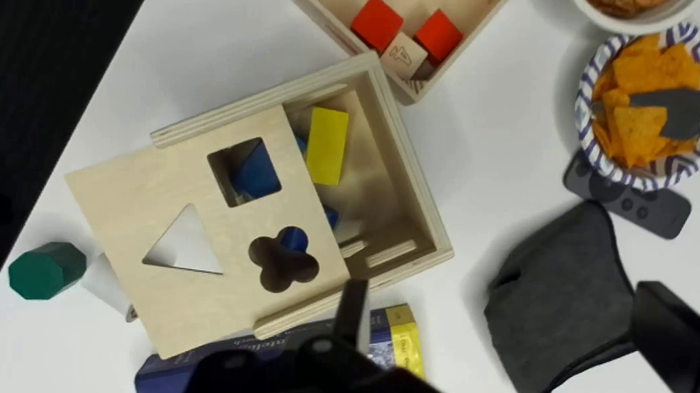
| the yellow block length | 60 mm |
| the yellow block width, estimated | 31 mm |
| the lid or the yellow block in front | the lid |
